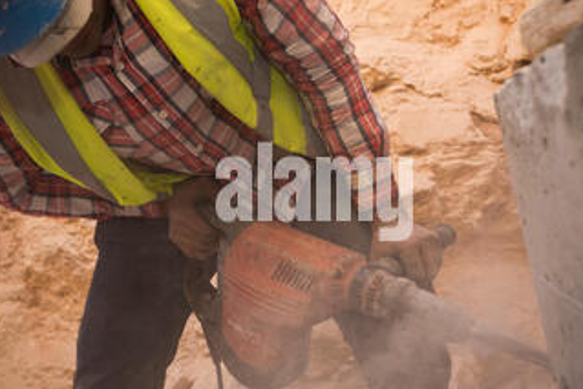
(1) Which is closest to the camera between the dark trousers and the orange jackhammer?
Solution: The orange jackhammer
